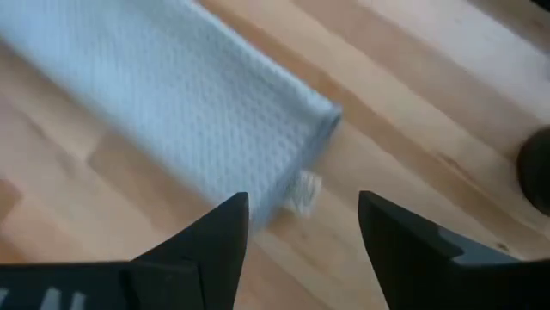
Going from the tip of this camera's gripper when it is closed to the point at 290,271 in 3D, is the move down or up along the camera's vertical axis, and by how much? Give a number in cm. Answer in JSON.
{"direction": "down", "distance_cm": 5.8}

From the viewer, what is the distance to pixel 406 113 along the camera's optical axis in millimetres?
188

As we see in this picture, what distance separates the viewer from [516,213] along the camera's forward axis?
181 millimetres

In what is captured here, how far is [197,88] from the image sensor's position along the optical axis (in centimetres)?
18.5

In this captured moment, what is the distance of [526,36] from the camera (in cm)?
18.8

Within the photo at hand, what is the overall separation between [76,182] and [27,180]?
0.04 meters

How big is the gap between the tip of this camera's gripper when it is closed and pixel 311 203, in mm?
79

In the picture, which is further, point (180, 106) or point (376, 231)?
point (180, 106)

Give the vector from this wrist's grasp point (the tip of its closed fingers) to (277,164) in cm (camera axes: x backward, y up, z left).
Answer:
(-6.9, 1.3, 1.1)

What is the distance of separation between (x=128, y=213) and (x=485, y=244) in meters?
0.24

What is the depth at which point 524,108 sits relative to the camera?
18.5 centimetres

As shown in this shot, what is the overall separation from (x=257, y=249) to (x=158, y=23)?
16.7 centimetres

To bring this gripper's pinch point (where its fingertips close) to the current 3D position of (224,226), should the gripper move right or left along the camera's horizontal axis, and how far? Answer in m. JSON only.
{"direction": "left", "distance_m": 0.025}

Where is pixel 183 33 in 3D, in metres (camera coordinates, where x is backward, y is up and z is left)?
(-0.188, 0.083, 0.064)

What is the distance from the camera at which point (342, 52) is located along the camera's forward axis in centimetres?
19.3

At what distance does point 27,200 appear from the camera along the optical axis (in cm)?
19.5

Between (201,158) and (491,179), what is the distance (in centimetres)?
19.1

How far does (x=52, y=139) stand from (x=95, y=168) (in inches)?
1.53

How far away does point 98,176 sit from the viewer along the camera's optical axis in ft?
0.64

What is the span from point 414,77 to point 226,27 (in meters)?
0.13

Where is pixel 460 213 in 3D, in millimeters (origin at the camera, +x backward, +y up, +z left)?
(-182, -38, -120)

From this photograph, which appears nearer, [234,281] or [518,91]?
[234,281]

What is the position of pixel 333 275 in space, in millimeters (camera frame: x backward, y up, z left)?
(-183, -78, -36)

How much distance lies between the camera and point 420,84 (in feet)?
0.62

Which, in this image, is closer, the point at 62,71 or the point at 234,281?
the point at 234,281
